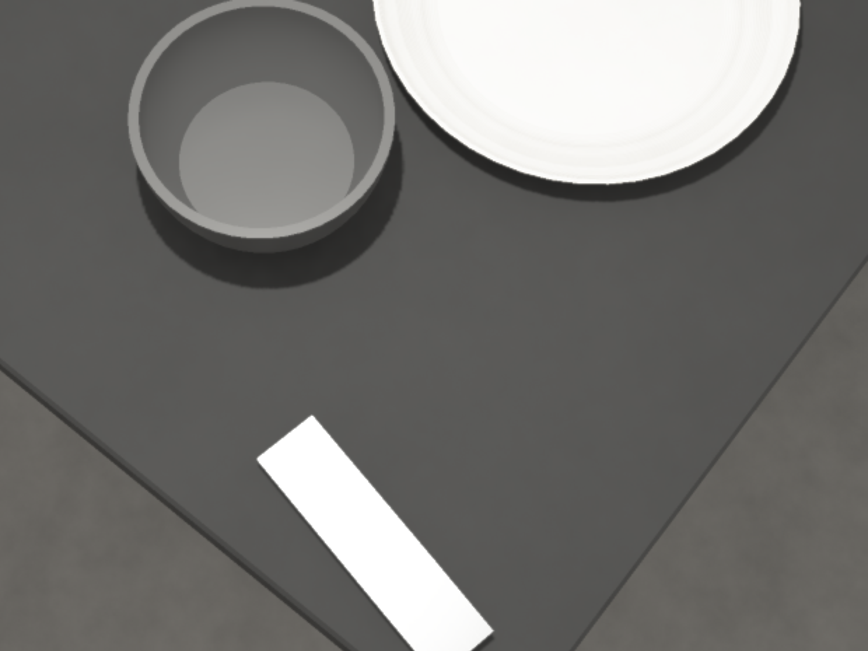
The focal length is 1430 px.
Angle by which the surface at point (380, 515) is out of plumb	90 deg
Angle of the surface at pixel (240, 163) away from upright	90 deg
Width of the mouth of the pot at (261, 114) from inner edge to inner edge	10.7 cm
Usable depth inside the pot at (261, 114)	4.6 cm
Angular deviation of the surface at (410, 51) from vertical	64 deg
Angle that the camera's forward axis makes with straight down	19 deg
